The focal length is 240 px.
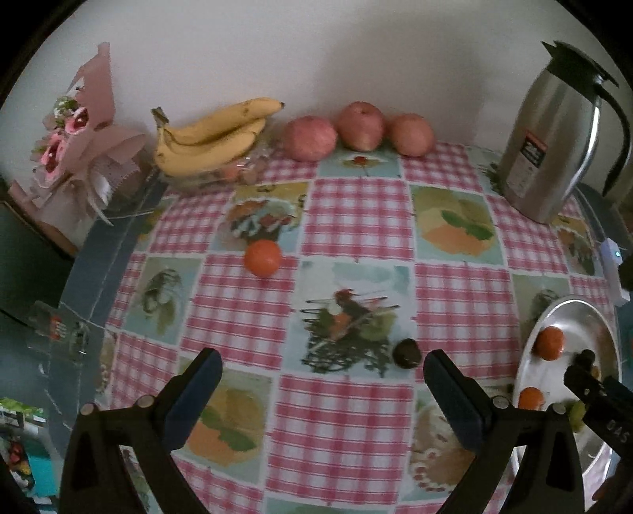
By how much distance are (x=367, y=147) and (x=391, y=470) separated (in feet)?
1.291

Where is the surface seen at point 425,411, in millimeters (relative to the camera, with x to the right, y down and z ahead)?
(92, 117, 177)

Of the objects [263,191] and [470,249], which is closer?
[470,249]

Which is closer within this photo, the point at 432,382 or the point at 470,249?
the point at 432,382

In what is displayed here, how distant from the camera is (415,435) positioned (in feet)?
0.552

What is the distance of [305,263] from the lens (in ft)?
0.843

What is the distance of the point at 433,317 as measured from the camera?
0.213m

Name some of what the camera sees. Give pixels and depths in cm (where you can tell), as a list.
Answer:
- steel jug [554, 138]
- checked tablecloth [356, 213]: 27.5 cm

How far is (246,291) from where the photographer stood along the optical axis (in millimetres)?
251

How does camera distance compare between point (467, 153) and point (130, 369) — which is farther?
point (467, 153)

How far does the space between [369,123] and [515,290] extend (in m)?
0.286

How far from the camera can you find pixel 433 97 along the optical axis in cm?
27.0

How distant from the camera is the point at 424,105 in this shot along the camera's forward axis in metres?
0.286

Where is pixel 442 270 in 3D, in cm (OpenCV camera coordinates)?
(12.7, -0.8, 23.2)

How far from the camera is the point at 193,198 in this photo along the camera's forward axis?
1.106ft

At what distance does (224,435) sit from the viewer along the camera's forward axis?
186 millimetres

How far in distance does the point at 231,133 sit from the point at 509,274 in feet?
1.379

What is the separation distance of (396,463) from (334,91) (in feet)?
1.545
